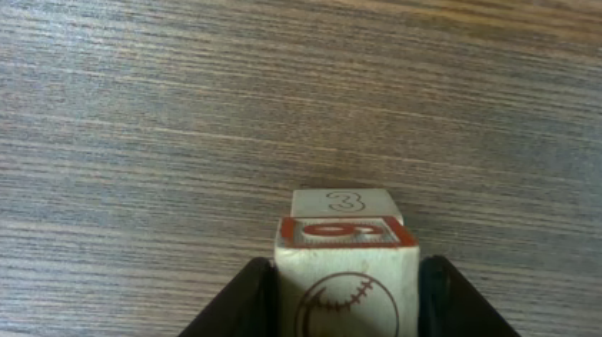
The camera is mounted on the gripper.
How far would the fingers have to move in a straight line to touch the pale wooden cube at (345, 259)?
7 mm
